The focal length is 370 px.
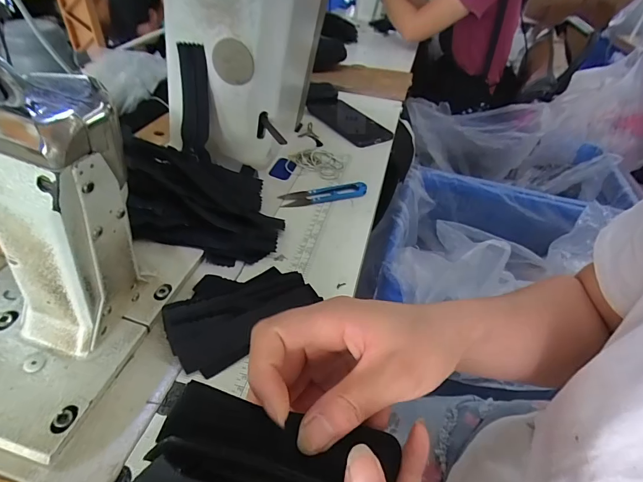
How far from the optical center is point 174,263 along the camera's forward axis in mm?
342

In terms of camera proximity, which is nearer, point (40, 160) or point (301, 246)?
point (40, 160)

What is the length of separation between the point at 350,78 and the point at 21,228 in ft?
2.285

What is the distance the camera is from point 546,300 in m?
0.290

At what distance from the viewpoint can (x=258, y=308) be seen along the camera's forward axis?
29.4 cm

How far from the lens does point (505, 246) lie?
0.470 m

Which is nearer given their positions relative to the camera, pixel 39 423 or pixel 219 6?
pixel 39 423

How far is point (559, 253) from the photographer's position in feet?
1.673

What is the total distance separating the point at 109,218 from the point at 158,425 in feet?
0.472

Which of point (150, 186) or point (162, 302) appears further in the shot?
point (150, 186)

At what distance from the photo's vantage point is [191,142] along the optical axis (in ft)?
1.431

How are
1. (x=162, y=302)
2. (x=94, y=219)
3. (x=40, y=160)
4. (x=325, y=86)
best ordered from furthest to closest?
(x=325, y=86) → (x=162, y=302) → (x=94, y=219) → (x=40, y=160)

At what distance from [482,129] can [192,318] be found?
100.5 centimetres

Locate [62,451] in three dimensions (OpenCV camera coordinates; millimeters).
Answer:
(-162, 132, 231)

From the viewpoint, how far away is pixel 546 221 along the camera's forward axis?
2.737 ft

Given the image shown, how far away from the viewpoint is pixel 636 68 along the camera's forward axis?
4.673 feet

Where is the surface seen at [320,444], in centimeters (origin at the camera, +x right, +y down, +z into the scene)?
(0.0, 9.4, 16.9)

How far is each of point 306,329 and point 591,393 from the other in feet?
0.560

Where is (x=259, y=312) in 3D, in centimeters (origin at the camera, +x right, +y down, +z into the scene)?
(-5.0, 5.7, 29.3)

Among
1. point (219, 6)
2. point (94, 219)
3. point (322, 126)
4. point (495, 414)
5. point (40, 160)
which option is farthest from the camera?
point (322, 126)

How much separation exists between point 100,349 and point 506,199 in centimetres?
86.2

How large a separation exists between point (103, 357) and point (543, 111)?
3.668ft

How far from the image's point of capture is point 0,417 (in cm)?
22.9
